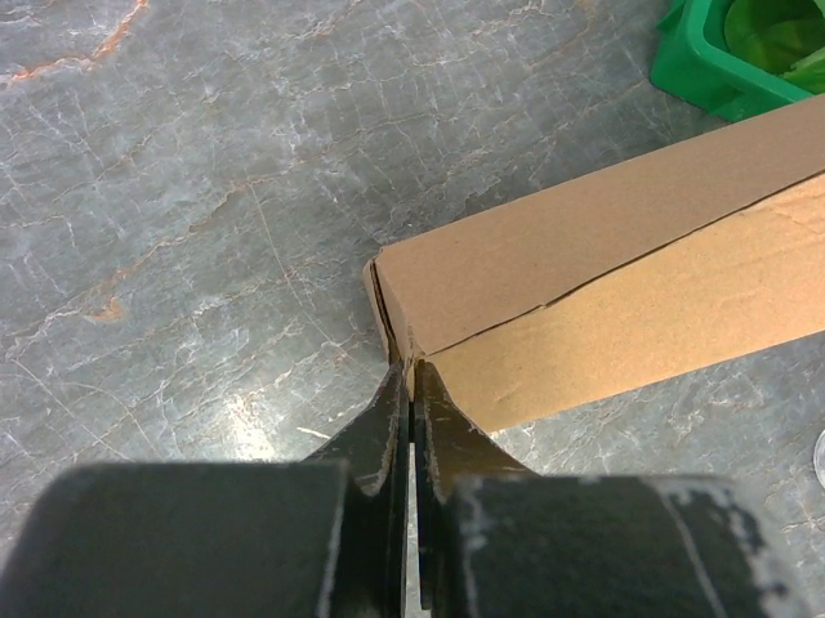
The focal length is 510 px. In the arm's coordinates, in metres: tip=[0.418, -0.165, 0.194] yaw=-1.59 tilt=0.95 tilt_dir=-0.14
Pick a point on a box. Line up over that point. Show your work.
Box: at (668, 263)
Where the gripper would land: (369, 361)
Offset right in the image ≈ 0.083 m
Offset up in the image ≈ 0.035 m
Image right, in the arm's axes = (cos(yaw), sin(yaw)) = (cos(-1.59), sin(-1.59)) = (-0.019, -1.000)
Image up, in the arm's axes = (-sin(yaw), cos(yaw)) = (1.000, -0.019)
Move = offset right * image right + offset up * image up = 0.083 * (-0.019, -1.000) + 0.035 * (1.000, -0.019) = (0.033, -0.084) m
New position = tip + move = (0.418, -0.165) + (0.033, -0.084) = (0.451, -0.249) m
Distance to move = sqrt(0.033^2 + (-0.084)^2) = 0.090 m
Lined up to begin with (within 0.02 m)? 0.090 >= 0.02, so no
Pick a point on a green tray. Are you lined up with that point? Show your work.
Green tray: at (694, 65)
Where the gripper would land: (369, 361)
Offset right in the image ≈ 0.209 m
Offset up in the image ≈ 0.192 m
Image right, in the arm's axes = (cos(yaw), sin(yaw)) = (cos(-1.59), sin(-1.59)) = (-0.019, -1.000)
Image up, in the arm's axes = (-sin(yaw), cos(yaw)) = (1.000, -0.019)
Move = offset right * image right + offset up * image up = 0.209 * (-0.019, -1.000) + 0.192 * (1.000, -0.019) = (0.188, -0.213) m
New position = tip + move = (0.418, -0.165) + (0.188, -0.213) = (0.606, -0.378) m
Distance to move = sqrt(0.188^2 + (-0.213)^2) = 0.284 m
Lined up (within 0.02 m)? 0.284 >= 0.02, so no
